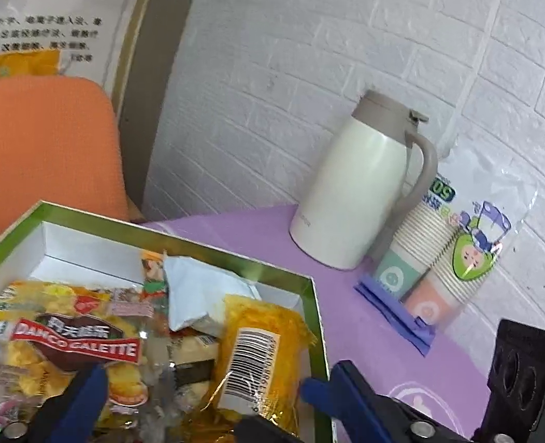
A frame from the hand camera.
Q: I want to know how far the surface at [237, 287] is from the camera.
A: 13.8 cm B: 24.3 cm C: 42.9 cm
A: B: 24.3 cm
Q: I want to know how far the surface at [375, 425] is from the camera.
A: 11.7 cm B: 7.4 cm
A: B: 7.4 cm
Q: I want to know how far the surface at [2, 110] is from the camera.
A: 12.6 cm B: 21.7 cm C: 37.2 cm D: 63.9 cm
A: C: 37.2 cm
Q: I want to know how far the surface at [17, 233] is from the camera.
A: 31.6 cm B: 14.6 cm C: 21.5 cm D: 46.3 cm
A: C: 21.5 cm
